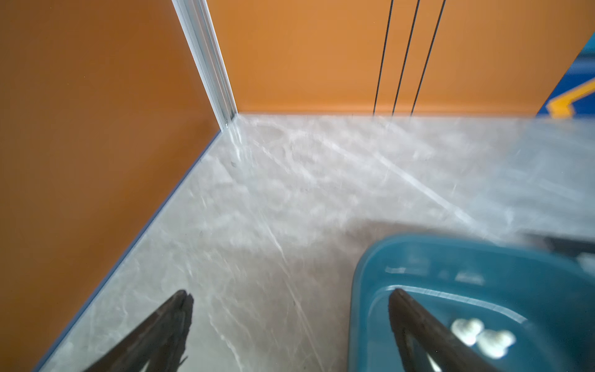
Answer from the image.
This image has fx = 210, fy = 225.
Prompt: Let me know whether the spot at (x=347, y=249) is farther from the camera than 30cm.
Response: nope

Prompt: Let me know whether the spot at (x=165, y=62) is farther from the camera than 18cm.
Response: yep

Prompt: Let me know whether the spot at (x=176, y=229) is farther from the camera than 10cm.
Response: yep

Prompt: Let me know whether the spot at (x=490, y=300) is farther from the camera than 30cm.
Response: nope

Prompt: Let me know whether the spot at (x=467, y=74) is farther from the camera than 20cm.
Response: yep

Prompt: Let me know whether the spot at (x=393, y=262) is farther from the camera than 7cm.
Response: yep

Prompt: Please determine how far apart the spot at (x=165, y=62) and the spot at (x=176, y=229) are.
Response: Measured in 3D, the distance from the spot at (x=165, y=62) to the spot at (x=176, y=229) is 25.6cm.

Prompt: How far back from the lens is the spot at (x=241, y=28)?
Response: The range from the camera to the spot at (x=241, y=28) is 40.0cm.

